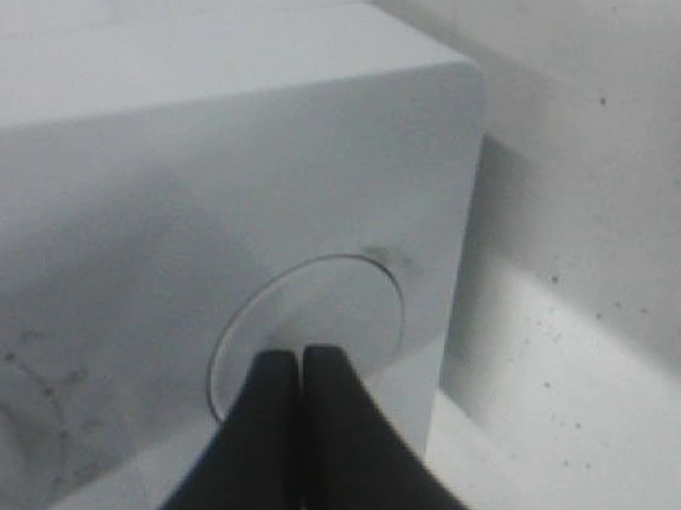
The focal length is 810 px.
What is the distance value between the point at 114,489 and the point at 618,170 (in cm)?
9.0

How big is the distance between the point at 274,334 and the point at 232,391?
0.035 ft

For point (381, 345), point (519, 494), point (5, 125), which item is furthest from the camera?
point (519, 494)

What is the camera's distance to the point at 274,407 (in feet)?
0.328

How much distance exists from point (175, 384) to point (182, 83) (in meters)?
0.043

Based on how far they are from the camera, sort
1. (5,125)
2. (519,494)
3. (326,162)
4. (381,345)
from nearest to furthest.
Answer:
(5,125), (326,162), (381,345), (519,494)

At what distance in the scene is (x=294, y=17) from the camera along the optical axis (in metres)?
0.127

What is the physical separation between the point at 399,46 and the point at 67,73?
4.9cm

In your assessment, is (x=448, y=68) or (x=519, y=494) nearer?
(x=448, y=68)

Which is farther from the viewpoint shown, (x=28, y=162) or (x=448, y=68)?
(x=448, y=68)

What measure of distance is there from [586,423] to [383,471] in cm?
7.5

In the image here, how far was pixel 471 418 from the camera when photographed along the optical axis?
0.175m

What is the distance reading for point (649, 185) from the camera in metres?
0.125

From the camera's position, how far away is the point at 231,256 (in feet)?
0.360

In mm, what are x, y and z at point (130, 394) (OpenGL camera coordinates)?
(-29, -19, -112)

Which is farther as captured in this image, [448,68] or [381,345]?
[381,345]

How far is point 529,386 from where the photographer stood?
158 millimetres

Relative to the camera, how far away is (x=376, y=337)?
0.135 m

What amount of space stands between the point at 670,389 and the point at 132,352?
81 mm

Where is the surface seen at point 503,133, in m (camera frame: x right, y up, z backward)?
(0.029, 0.022, -0.148)

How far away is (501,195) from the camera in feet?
0.498

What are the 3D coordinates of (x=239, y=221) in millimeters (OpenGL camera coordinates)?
(-14, 5, -108)

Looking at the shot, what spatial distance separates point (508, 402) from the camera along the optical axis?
0.164 m
